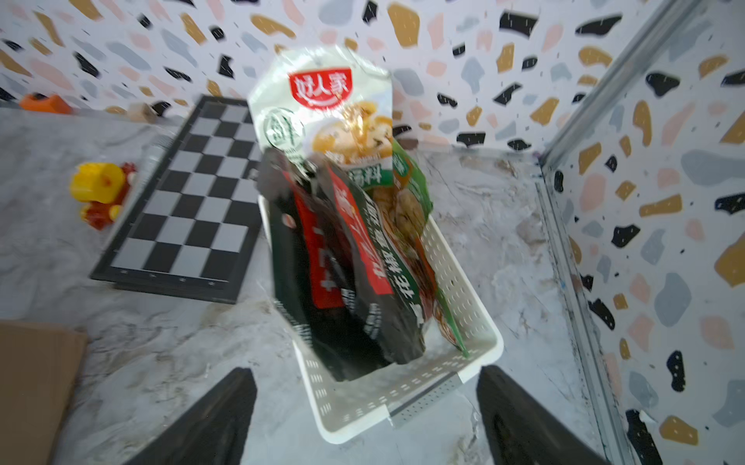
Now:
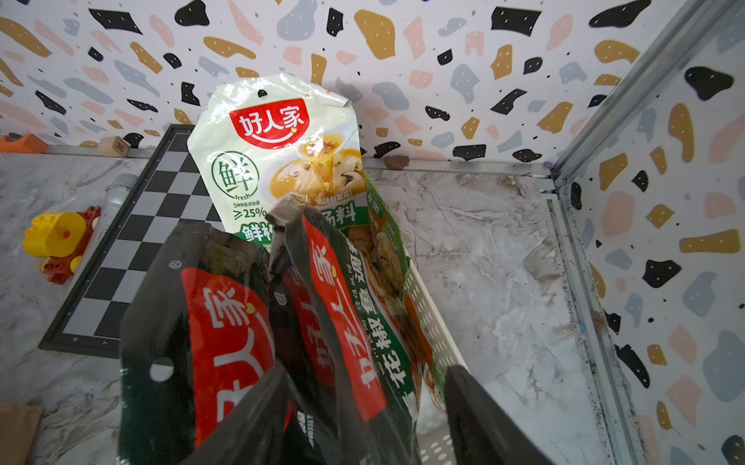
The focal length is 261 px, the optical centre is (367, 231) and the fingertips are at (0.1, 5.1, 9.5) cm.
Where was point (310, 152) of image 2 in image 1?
[350, 116]
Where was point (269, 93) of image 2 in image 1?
[324, 60]
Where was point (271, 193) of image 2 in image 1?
[313, 149]
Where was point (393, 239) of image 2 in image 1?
[417, 190]
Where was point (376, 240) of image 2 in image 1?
[397, 198]
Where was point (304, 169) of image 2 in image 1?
[343, 131]
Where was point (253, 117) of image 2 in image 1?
[306, 80]
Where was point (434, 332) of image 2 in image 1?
[446, 273]
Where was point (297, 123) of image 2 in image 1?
[342, 89]
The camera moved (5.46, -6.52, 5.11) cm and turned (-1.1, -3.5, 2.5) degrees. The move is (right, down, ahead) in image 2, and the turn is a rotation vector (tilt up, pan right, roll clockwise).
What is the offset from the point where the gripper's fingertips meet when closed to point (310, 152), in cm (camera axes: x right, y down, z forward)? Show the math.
Match in image 1: (350, 116)
Lens distortion: small
Corrected for the turn = (350, 116) rotated by (1.1, 3.5, -2.5) degrees = (361, 111)
Parallax in x = 361 - 310 = 51 px
Pixels from centre = 361 - 367 = -6 px
Depth = (focal length × move right - pixels from centre × move ahead) / parallax = (261 × 5.46 - (-6) × 5.11) / 51 = (1425.06 - (-30.66)) / 51 = 1455.72 / 51 = 28.5 cm
Right of the camera ≈ -6.2 cm
Down from the camera ≈ -8.0 cm
Offset = (right, down, depth) - fingertips = (-6.2, -8.0, 28.5) - (0.1, 5.1, 9.5) = (-6.3, -13.1, 19.0) cm
Between the fingers? no
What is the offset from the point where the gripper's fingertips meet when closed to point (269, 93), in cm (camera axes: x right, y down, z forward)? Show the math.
Match in image 1: (324, 60)
Lens distortion: small
Corrected for the turn = (324, 60) rotated by (1.1, 3.5, -2.5) degrees = (332, 56)
Parallax in x = 332 - 269 = 63 px
Pixels from centre = 332 - 367 = -35 px
Depth = (focal length × move right - pixels from centre × move ahead) / parallax = (261 × 5.46 - (-35) × 5.11) / 63 = (1425.06 - (-178.85)) / 63 = 1603.91 / 63 = 25.5 cm
Right of the camera ≈ -9.5 cm
Down from the camera ≈ -12.6 cm
Offset = (right, down, depth) - fingertips = (-9.5, -12.6, 25.5) - (0.1, 5.1, 9.5) = (-9.6, -17.7, 16.0) cm
Between the fingers? no
